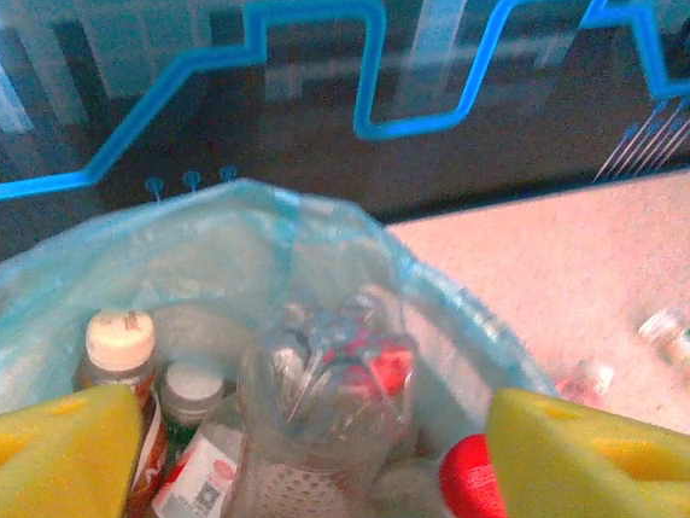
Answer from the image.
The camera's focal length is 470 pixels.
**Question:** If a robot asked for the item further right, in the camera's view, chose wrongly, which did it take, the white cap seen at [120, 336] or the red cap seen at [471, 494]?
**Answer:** the white cap

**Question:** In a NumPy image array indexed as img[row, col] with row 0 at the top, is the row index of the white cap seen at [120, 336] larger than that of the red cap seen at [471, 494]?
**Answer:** no

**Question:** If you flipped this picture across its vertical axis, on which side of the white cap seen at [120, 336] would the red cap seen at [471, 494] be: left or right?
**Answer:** left

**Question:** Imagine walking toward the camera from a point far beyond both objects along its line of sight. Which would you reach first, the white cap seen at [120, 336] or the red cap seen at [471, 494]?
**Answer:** the white cap

